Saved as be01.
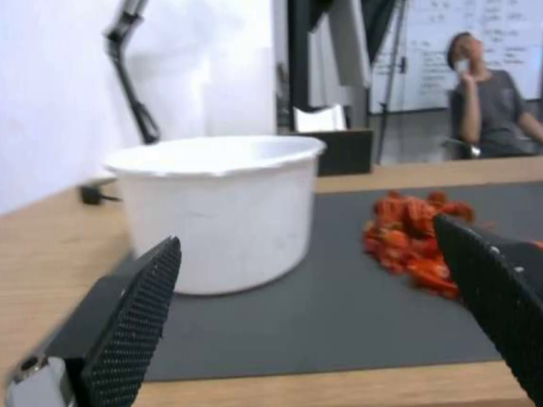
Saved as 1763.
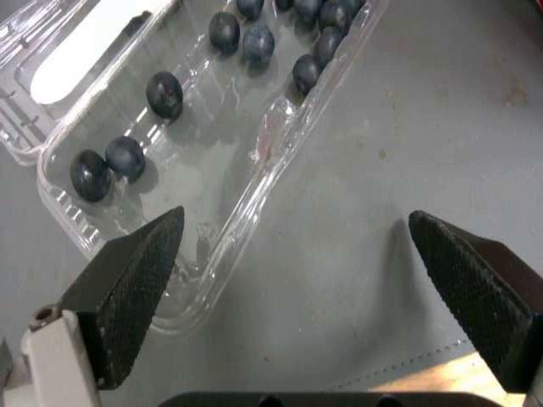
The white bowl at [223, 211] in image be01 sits 23.8 cm from the camera.
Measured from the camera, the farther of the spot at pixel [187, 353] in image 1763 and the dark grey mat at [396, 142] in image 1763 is the dark grey mat at [396, 142] in image 1763.
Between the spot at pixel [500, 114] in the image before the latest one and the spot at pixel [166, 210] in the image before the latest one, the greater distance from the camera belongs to the spot at pixel [500, 114] in the image before the latest one.
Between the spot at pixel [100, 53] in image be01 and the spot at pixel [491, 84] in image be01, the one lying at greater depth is the spot at pixel [491, 84] in image be01.
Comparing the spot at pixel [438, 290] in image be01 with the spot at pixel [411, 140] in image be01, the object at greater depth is the spot at pixel [411, 140] in image be01.
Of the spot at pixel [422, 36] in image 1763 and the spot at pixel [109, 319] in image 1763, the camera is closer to the spot at pixel [109, 319] in image 1763.
